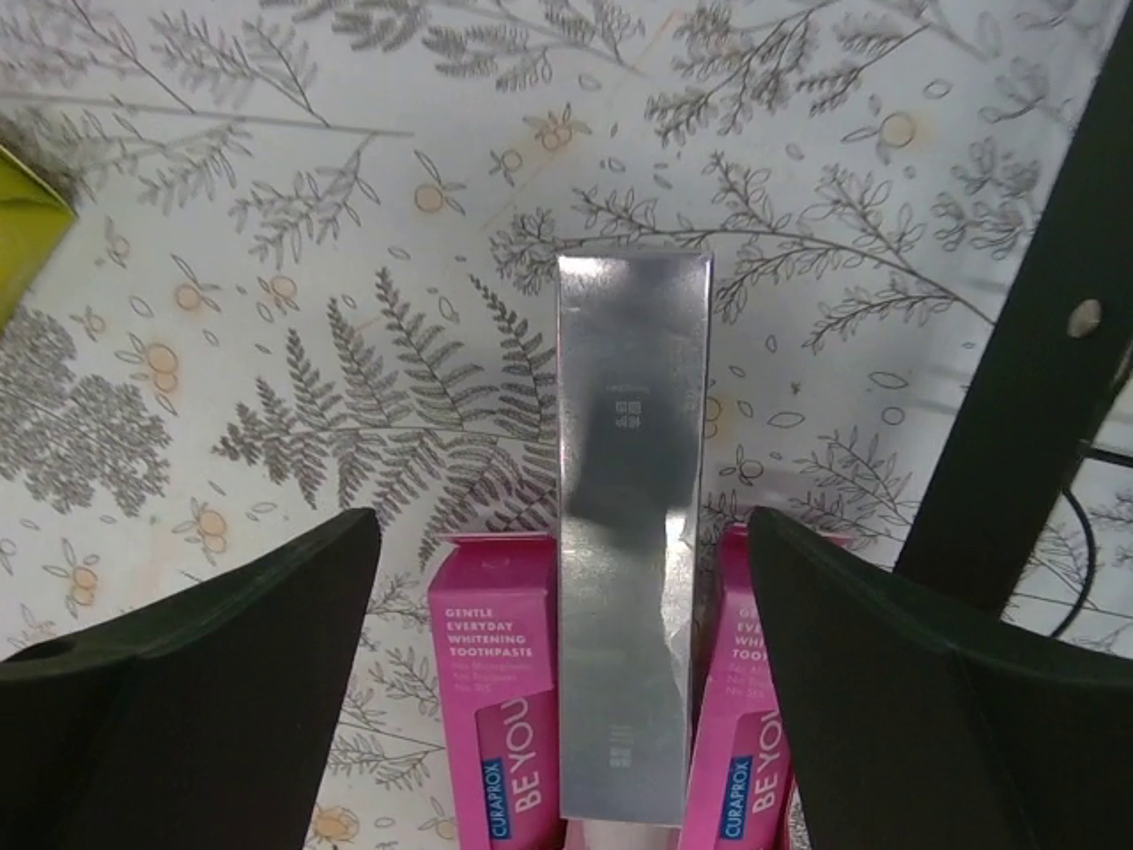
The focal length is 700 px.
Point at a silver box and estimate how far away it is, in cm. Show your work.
Location: (634, 309)
Endpoints: (562, 533), (696, 538)
Apparent span = sqrt((696 - 562)**2 + (538 - 533)**2) = 134 px
True span ~ 3.5 cm
Depth = focal length * true span / apparent span = 700 * 3.5 / 134 = 18.3 cm
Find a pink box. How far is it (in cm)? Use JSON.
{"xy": [493, 588], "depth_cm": 20.5}
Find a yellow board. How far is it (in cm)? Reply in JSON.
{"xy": [38, 216], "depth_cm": 20.9}
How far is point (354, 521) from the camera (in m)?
0.132
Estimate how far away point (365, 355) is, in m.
0.224
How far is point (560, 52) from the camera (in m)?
0.194
